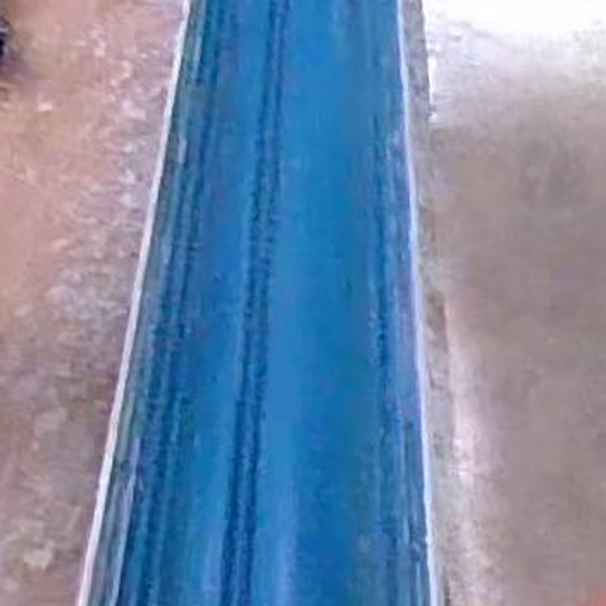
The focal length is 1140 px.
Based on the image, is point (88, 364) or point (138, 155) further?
point (138, 155)

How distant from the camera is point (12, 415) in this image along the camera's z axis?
32.61 inches

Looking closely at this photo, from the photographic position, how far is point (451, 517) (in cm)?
173.9

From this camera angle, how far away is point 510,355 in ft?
6.00

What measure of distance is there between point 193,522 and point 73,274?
32.1 cm

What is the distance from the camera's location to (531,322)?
187.4 centimetres

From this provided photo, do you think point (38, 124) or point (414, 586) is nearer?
point (414, 586)

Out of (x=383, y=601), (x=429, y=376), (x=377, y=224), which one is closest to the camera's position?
(x=383, y=601)

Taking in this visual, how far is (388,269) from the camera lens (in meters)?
0.83

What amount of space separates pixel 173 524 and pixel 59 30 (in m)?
0.69

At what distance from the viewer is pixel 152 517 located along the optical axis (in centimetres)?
67.8

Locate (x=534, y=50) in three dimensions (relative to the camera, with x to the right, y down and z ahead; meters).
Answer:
(0.515, -0.555, 2.570)

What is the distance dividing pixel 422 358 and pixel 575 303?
1.20m

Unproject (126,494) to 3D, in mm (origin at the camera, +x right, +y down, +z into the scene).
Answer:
(-106, 116, 687)

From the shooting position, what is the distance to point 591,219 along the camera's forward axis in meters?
2.02

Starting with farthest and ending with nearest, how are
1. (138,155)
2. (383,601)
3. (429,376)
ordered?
(138,155)
(429,376)
(383,601)

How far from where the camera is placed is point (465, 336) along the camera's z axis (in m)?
1.84

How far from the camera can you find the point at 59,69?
1.15 metres

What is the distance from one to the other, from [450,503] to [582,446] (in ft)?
0.75

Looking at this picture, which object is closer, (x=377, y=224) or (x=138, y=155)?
(x=377, y=224)

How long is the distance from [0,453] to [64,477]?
0.167ft

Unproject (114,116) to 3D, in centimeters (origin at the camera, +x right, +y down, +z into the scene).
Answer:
(-17.1, -16.8, 108.2)

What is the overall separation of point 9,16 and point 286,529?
736 mm
